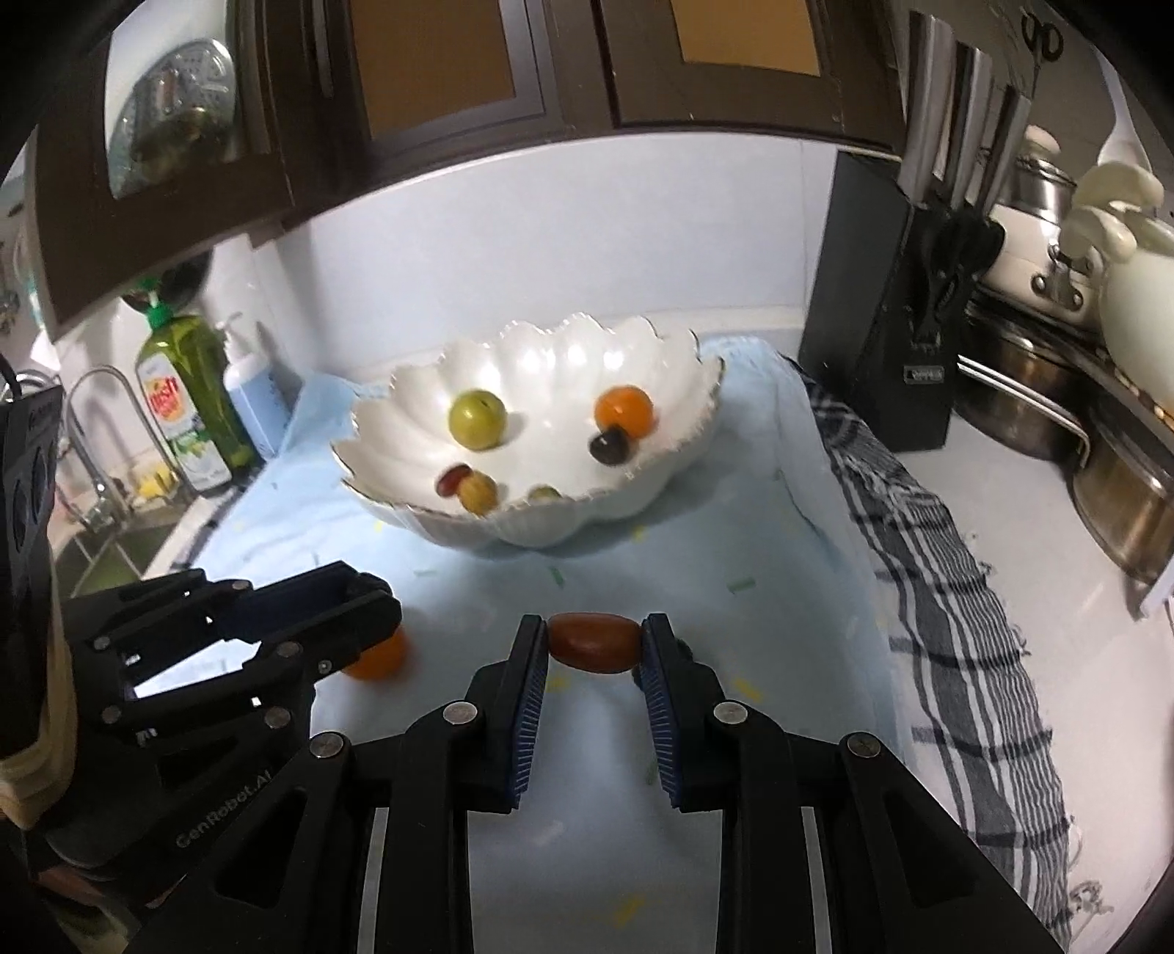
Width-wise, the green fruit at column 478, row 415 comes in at 0.047 meters.
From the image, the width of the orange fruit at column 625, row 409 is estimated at 0.044 meters.
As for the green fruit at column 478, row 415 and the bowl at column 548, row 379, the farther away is the bowl.
